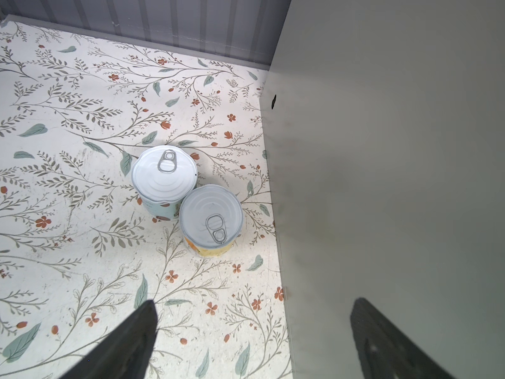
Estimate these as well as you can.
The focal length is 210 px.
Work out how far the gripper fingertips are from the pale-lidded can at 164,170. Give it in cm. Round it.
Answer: 21
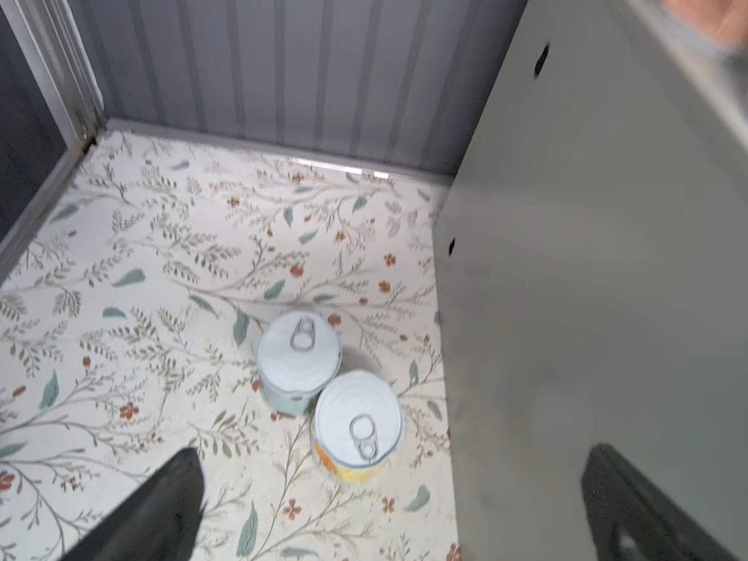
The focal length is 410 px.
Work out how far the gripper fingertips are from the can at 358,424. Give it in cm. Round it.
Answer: 27
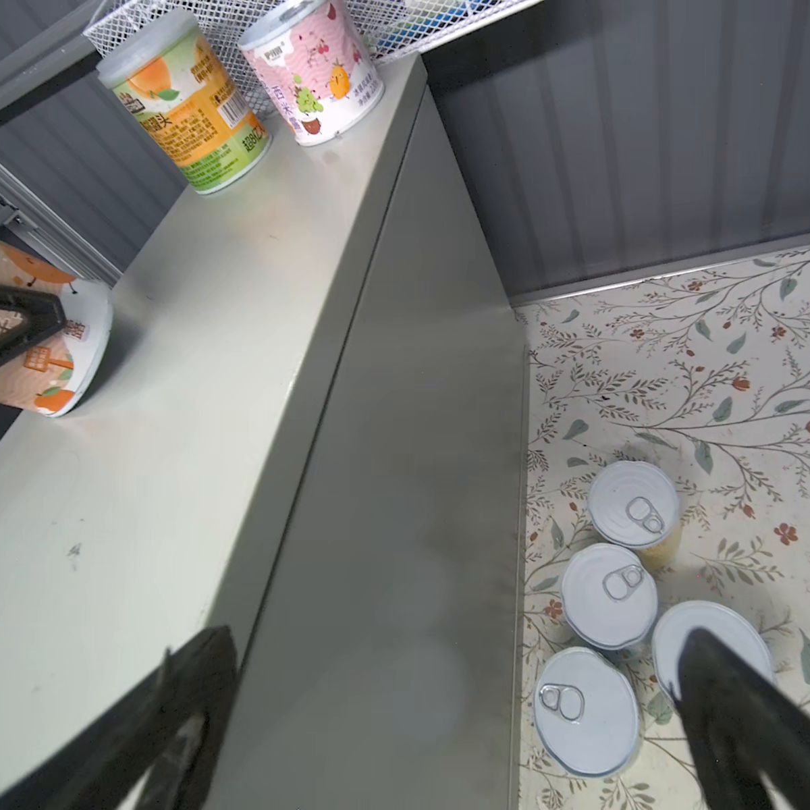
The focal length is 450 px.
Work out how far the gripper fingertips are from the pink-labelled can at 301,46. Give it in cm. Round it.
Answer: 32
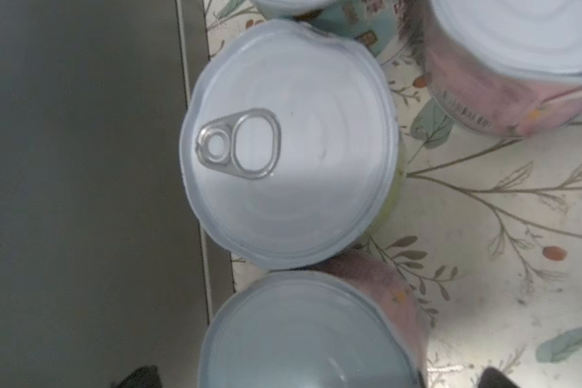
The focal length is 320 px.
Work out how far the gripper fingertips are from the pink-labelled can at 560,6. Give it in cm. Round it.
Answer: 12
